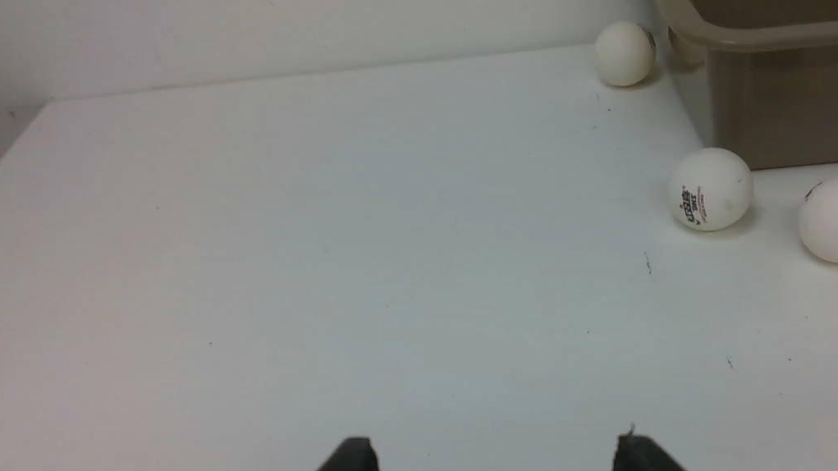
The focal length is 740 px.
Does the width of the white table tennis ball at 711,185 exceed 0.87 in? yes
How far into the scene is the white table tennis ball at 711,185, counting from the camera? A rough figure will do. Roughly 35 cm.
